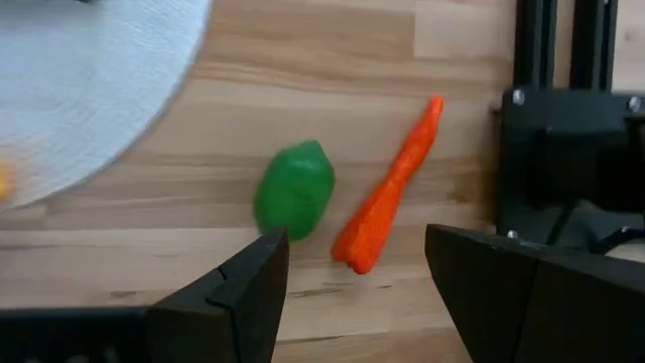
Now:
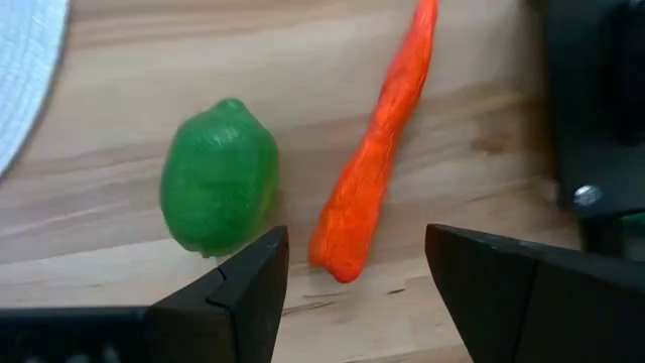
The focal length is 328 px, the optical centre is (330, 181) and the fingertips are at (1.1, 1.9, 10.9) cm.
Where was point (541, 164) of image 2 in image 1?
[488, 213]
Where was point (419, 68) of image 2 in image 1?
[428, 141]
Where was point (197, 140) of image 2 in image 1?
[295, 165]
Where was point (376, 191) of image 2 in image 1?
[390, 215]
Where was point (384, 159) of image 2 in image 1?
[398, 195]
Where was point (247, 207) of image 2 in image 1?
[317, 213]
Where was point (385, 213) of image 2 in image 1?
[391, 230]
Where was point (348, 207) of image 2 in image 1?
[372, 223]
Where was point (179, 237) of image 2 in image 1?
[263, 227]
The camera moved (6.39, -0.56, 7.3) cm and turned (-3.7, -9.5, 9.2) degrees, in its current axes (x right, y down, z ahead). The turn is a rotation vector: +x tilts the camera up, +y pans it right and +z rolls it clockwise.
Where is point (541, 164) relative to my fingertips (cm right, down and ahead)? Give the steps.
Match in image 1: (488, 213)
Lens distortion: small
Corrected for the turn = (488, 213) rotated by (3.7, 9.5, -9.2) degrees = (563, 161)
Disparity in x = 563 − 541 = 22 px
Pixels from centre = 563 − 330 = 233 px
Depth = (focal length × move right − pixels from centre × move ahead) ÷ disparity = (328 × 6.39 − 233 × 7.3) ÷ 22 = (2095.92 − 1700.9) ÷ 22 = 395.02 ÷ 22 = 18.0 cm
Right of the camera ≈ 11.8 cm
Down from the camera ≈ -0.9 cm
From the fingertips = (right, down, depth) − fingertips = (11.8, -0.9, 18.0) − (1.1, 1.9, 10.9) = (10.7, -2.8, 7.1) cm
Is that point where the fingertips would close? no
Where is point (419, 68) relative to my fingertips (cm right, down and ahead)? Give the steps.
Match in image 1: (428, 141)
Lens distortion: small
Corrected for the turn = (428, 141) rotated by (3.7, 9.5, -9.2) degrees = (482, 95)
Disparity in x = 482 − 419 = 63 px
Pixels from centre = 482 − 330 = 152 px
Depth = (focal length × move right − pixels from centre × move ahead) ÷ disparity = (328 × 6.39 − 152 × 7.3) ÷ 63 = (2095.92 − 1109.6) ÷ 63 = 986.32 ÷ 63 = 15.7 cm
Right of the camera = (x − centre x) × depth ÷ focal length = (419 − 330) × 15.7 ÷ 328 = 4.3 cm
Down from the camera = (y − centre y) × depth ÷ focal length = (68 − 181) × 15.7 ÷ 328 = -5.4 cm
From the fingertips = (right, down, depth) − fingertips = (4.3, -5.4, 15.7) − (1.1, 1.9, 10.9) = (3.2, -7.3, 4.8) cm
Is that point where the fingertips would close? no
